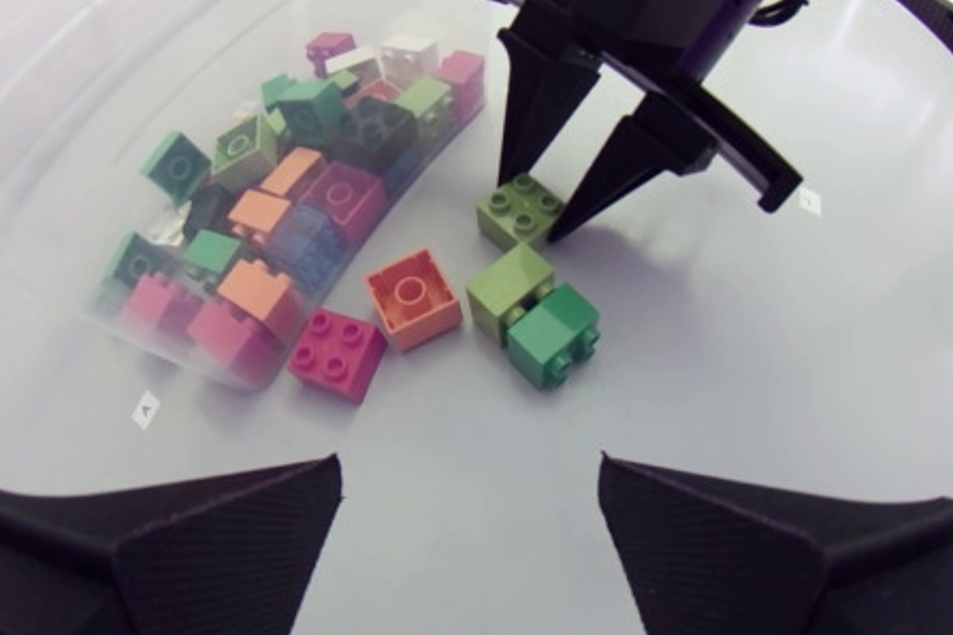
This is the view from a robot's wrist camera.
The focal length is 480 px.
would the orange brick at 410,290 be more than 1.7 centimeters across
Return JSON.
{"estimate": true}
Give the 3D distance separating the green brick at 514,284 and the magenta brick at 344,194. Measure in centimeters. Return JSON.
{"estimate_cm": 8.5}
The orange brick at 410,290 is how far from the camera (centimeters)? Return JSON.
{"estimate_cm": 20.8}
